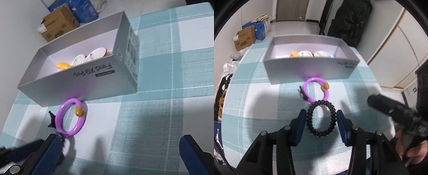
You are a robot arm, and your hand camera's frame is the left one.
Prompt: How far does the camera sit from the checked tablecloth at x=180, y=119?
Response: 13.7 centimetres

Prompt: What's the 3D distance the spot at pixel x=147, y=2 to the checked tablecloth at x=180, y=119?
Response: 134.5 centimetres

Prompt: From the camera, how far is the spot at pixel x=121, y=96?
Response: 19.2 centimetres

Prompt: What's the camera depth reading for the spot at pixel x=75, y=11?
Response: 118.9 centimetres

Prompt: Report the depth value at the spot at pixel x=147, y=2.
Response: 120.4 centimetres

